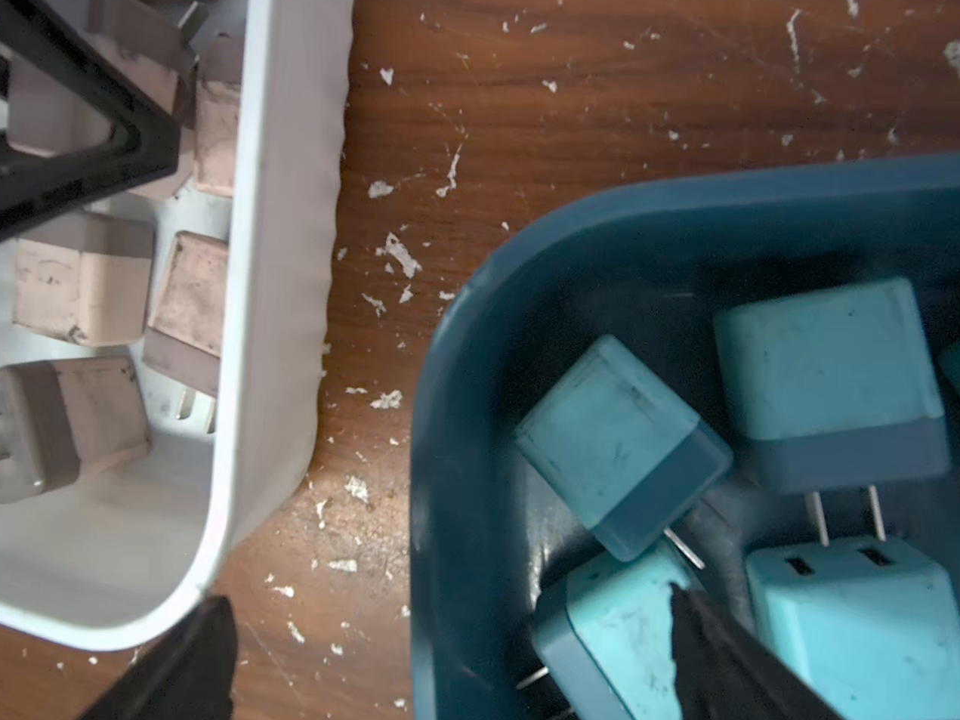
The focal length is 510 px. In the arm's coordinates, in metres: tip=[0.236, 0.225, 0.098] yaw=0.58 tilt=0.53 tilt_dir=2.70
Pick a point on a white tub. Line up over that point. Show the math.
White tub: at (88, 565)
Where the gripper would land: (505, 506)
Offset right in the picture ≈ -0.127 m
Offset up in the picture ≈ -0.019 m
Picture right, in the arm's axes = (cos(yaw), sin(yaw)) = (cos(0.58), sin(0.58)) = (0.836, 0.548)
Picture up, in the arm's axes = (-sin(yaw), cos(yaw)) = (-0.548, 0.836)
Move = offset right × picture right + offset up × picture up = -0.127 × (0.836, 0.548) + (-0.019) × (-0.548, 0.836) = (-0.096, -0.085) m
Goal = tip + move = (0.236, 0.225) + (-0.096, -0.085) = (0.140, 0.140) m
Length of the move = √((-0.096)² + (-0.085)²) = 0.128 m
Already lined up (within 0.02 m)? 0.128 ≥ 0.02, so no
